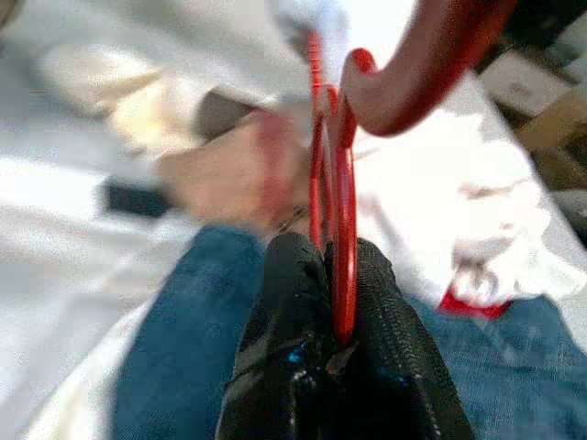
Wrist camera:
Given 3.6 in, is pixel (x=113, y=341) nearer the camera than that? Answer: nope
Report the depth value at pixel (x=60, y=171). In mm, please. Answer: ~243 mm
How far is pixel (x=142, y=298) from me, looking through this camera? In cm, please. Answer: ~20.7 cm
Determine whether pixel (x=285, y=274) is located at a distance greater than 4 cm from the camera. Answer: yep
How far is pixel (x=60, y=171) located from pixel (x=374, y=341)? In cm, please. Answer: ~25.1 cm
